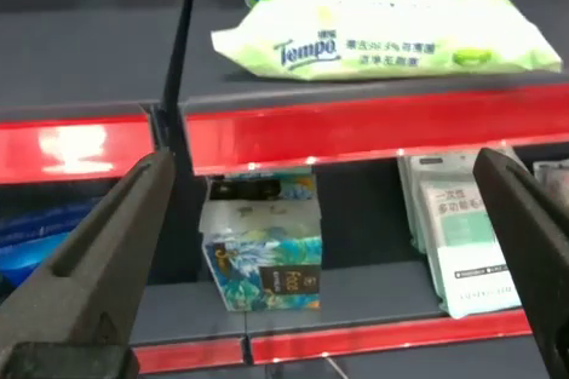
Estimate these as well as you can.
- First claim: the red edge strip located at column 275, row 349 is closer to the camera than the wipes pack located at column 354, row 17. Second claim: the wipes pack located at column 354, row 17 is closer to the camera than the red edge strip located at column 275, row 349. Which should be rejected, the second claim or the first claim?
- The first claim.
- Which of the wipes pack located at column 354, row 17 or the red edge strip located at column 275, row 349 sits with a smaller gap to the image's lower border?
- The red edge strip.
